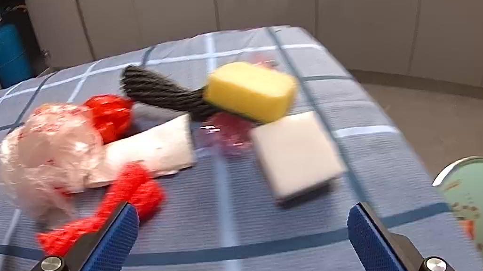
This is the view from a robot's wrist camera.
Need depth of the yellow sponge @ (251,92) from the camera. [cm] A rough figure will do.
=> 23 cm.
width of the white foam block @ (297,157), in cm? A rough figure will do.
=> 6 cm.
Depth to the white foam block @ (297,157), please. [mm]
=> 206 mm.
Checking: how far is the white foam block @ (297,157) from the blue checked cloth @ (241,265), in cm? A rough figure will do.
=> 9 cm.
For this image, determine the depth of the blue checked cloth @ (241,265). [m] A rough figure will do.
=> 0.18 m.
